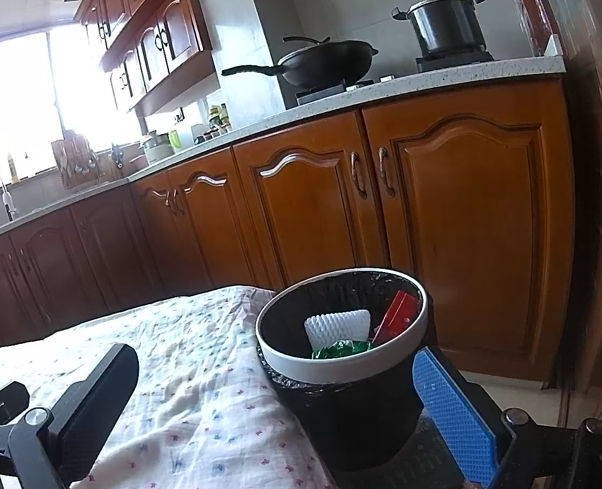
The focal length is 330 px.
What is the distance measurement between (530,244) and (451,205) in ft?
0.641

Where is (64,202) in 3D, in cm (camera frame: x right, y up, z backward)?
(-115.5, 21.7, -131.0)

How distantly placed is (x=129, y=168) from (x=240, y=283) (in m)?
1.252

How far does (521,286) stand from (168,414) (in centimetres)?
70.5

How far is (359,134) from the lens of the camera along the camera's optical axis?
2.364ft

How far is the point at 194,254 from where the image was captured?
1.394m

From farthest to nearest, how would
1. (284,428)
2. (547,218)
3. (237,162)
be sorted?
(237,162), (547,218), (284,428)

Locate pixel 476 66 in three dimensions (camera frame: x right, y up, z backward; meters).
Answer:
(0.324, 0.320, -0.475)

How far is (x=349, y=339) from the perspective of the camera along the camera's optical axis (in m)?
0.382

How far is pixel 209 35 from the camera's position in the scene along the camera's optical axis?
4.110ft

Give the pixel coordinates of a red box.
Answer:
(398, 315)

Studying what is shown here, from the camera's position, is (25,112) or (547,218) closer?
(547,218)

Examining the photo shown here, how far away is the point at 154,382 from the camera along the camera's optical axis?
0.346 m

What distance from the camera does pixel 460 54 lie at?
2.224 feet

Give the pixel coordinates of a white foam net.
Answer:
[339, 325]

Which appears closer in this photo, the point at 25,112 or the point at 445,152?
the point at 445,152

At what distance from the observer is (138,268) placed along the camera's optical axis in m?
1.625

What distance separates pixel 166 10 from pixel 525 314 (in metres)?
1.924

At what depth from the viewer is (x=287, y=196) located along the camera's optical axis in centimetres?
93.6
